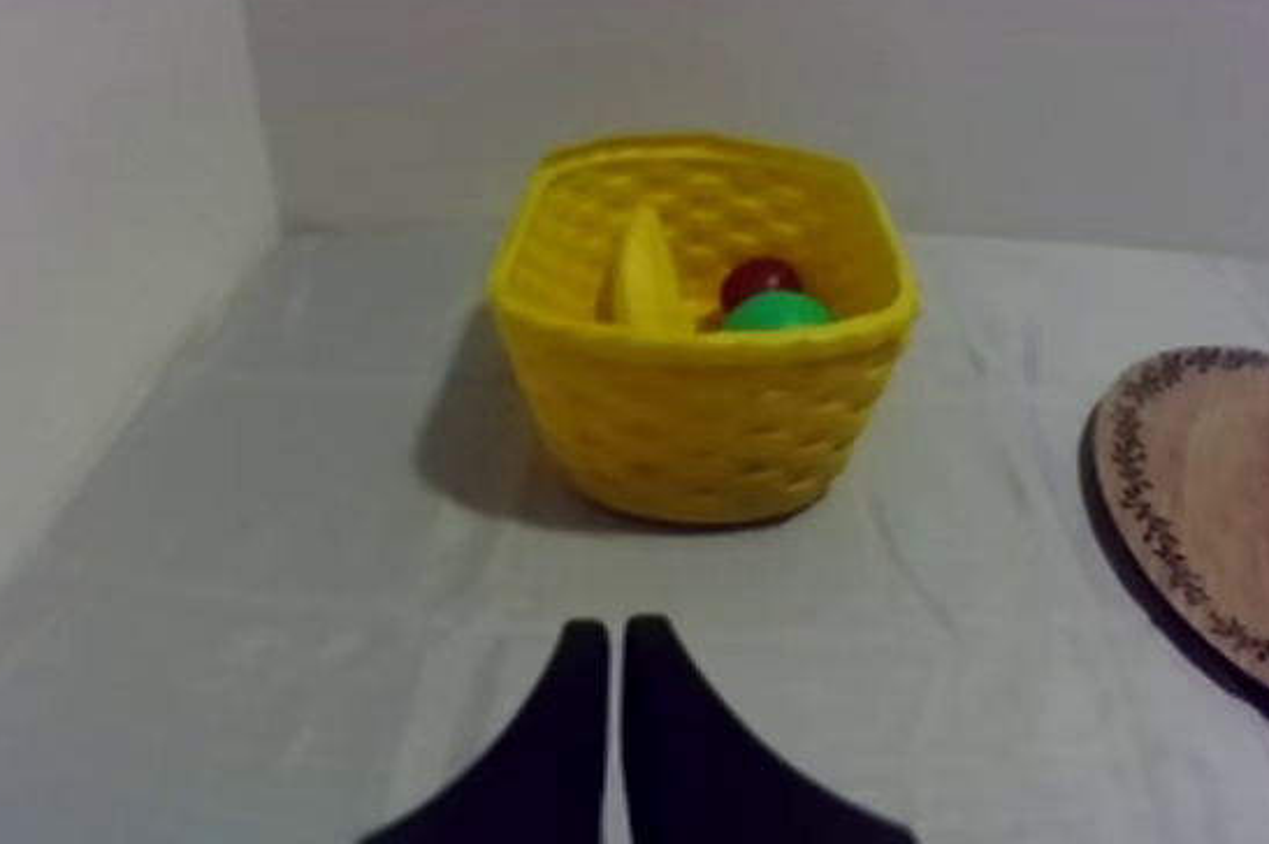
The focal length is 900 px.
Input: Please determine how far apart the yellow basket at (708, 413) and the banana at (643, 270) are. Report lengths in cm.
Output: About 18.8 cm.
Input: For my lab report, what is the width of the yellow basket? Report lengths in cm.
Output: roughly 16.9 cm
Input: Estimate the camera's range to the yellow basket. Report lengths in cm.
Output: That's 34.8 cm.
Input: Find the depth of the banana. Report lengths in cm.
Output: The camera is 51.5 cm from the banana.
